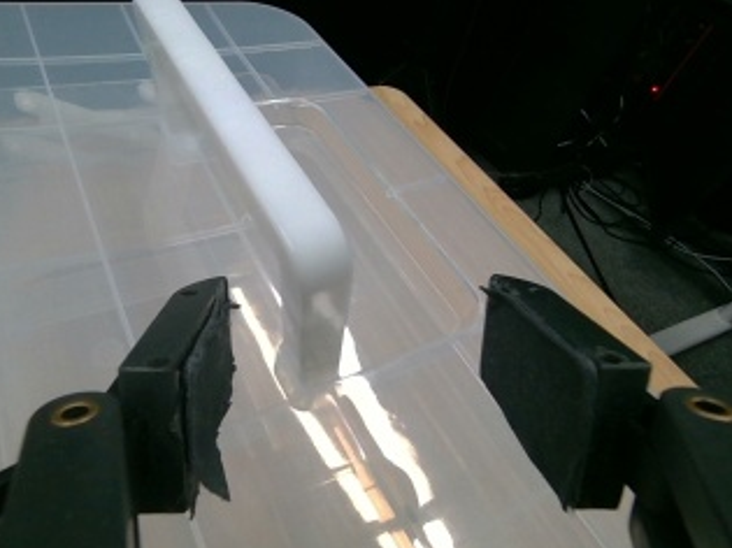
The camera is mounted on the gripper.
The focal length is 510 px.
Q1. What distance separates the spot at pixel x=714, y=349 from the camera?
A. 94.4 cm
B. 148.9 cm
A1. B.

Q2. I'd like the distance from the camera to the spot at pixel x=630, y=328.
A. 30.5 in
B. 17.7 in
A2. B.

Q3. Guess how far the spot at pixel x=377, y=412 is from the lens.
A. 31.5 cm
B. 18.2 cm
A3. A.

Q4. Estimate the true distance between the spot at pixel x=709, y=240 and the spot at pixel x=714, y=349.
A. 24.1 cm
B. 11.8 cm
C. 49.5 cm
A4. C.

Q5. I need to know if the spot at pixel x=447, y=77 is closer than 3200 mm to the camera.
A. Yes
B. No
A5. A.

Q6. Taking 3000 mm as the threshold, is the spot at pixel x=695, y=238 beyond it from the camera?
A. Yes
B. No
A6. B.

